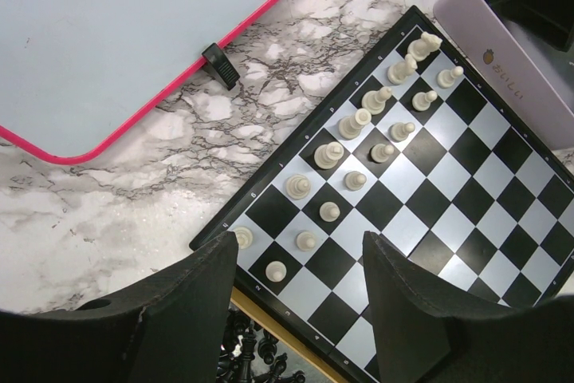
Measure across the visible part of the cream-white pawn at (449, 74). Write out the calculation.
Physical size ≈ 2.3 cm
Opposite edges: (439, 85), (458, 66)
Size in the image = √((458 - 439)² + (85 - 66)²) = 27 px
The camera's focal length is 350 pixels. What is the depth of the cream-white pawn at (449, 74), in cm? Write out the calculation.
Depth = focal length × physical size / size in the image = 350 × 2.3 / 27 = 29.8 cm
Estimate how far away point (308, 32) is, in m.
0.302
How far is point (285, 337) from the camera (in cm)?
25.3
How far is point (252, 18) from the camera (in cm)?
26.7
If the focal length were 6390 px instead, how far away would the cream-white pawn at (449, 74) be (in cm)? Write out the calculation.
Depth = focal length × physical size / size in the image = 6390 × 2.3 / 27 = 544.3 cm
